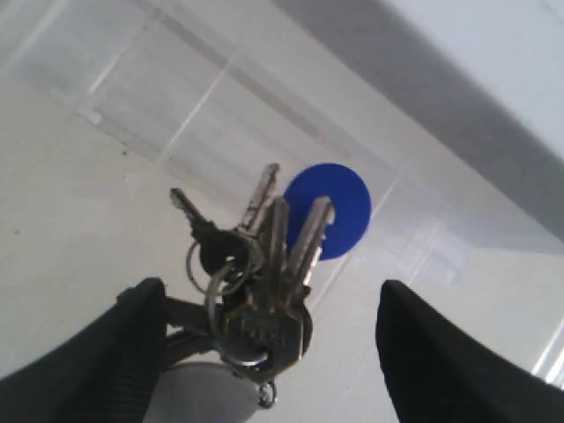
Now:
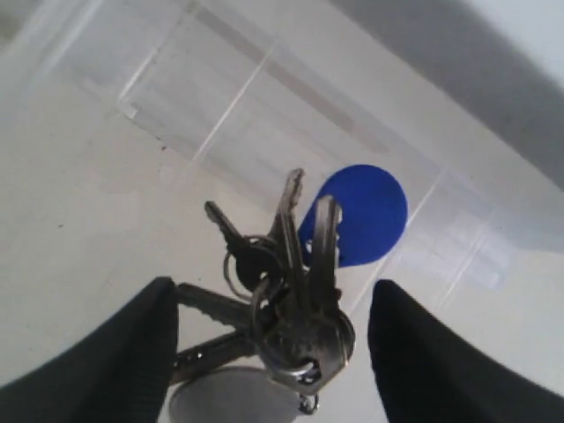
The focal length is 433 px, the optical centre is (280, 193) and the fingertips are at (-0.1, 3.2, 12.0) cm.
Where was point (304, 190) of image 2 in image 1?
[277, 186]
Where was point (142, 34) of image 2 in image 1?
[105, 39]
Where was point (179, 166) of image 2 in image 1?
[144, 169]
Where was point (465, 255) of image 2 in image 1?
[421, 253]
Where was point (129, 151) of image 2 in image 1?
[93, 156]
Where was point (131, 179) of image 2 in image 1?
[95, 184]
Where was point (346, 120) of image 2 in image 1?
[311, 127]
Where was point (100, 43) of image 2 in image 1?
[61, 47]
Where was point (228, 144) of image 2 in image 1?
[196, 149]
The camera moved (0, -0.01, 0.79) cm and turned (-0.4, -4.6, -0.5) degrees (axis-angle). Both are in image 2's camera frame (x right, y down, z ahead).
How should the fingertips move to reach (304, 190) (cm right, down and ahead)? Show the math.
In image 1: (277, 186)
Lens distortion: small
Corrected for the turn = (277, 186) rotated by (0.4, 4.6, 0.5) degrees = (312, 183)
Disparity in x = 312 - 304 = 8 px, too small to triangulate
Depth by eye ~ 29.4 cm
Right of the camera = (x - centre x) * depth / focal length = (304 - 280) * 29.4 / 433 = 1.6 cm
Down from the camera = (y - centre y) * depth / focal length = (190 - 193) * 29.4 / 433 = -0.2 cm
Offset = (right, down, depth) - fingertips = (1.6, -0.2, 29.4) - (-0.1, 3.2, 12.0) = (1.7, -3.4, 17.4) cm
Between the fingers? no
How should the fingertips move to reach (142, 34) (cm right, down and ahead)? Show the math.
In image 1: (105, 39)
Lens distortion: small
Corrected for the turn = (105, 39) rotated by (0.4, 4.6, 0.5) degrees = (145, 39)
Disparity in y = 39 - 34 = 5 px, too small to triangulate
Depth by eye ~ 26.9 cm
Right of the camera = (x - centre x) * depth / focal length = (142 - 280) * 26.9 / 433 = -8.6 cm
Down from the camera = (y - centre y) * depth / focal length = (34 - 193) * 26.9 / 433 = -9.9 cm
Offset = (right, down, depth) - fingertips = (-8.6, -9.9, 26.9) - (-0.1, 3.2, 12.0) = (-8.5, -13.1, 14.9) cm
Between the fingers? no
